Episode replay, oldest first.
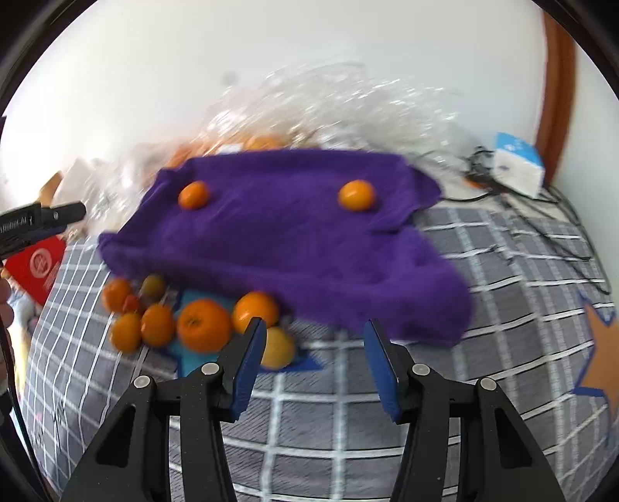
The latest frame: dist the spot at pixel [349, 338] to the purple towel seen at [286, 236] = 4.6 inches
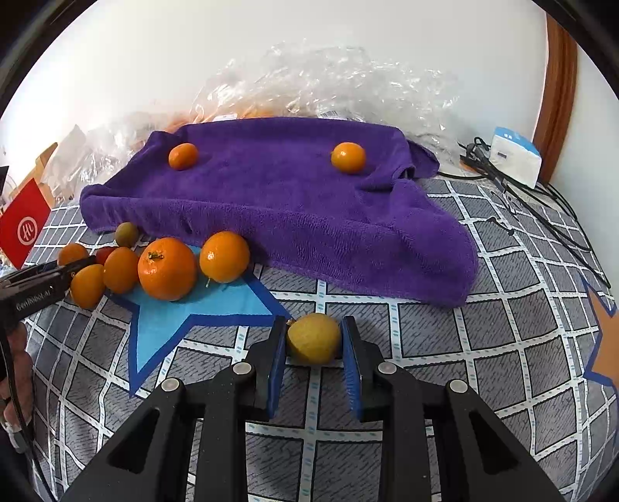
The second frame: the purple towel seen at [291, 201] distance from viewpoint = 7.5 inches
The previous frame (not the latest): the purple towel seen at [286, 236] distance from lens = 9.0 inches
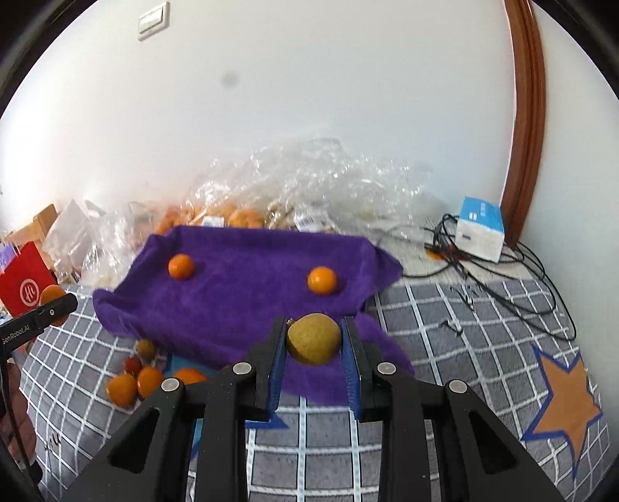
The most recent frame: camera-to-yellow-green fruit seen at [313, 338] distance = 4.0 inches
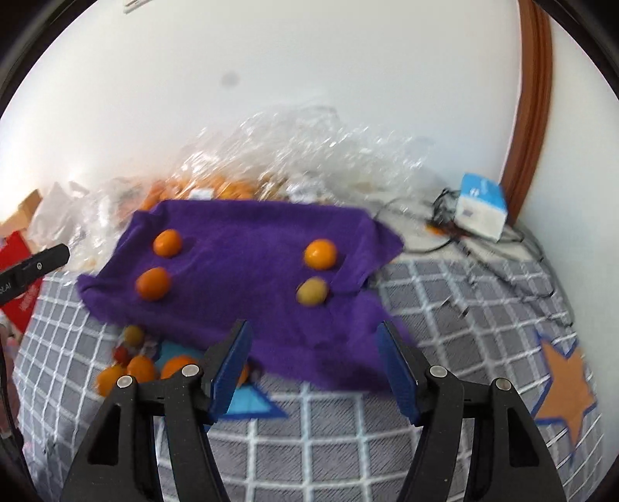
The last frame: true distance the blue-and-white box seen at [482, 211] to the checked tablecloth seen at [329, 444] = 14.6 inches
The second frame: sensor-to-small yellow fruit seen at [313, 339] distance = 3.8 inches
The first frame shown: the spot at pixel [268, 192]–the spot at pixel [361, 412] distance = 10.1 inches
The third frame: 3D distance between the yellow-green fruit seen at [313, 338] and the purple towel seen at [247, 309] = 7.3 inches
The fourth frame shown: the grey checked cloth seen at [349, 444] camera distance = 5.5 inches
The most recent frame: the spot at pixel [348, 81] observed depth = 12.6 inches
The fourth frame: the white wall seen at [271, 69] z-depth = 12.0 inches
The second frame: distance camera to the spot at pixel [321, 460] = 3.1 inches
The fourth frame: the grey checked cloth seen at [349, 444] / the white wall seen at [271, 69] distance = 20.0 inches
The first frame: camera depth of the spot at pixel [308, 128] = 12.7 inches
